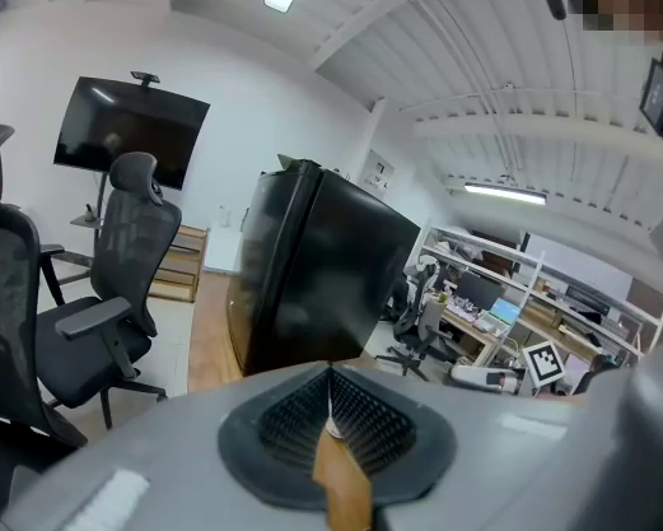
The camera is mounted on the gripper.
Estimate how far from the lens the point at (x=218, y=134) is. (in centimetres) Roughly 139.9cm.
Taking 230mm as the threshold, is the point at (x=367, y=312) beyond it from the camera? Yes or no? Yes.
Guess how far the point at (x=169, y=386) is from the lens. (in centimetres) Looks like 76.5cm.
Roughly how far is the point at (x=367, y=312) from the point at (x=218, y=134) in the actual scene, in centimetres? roughly 195.1cm
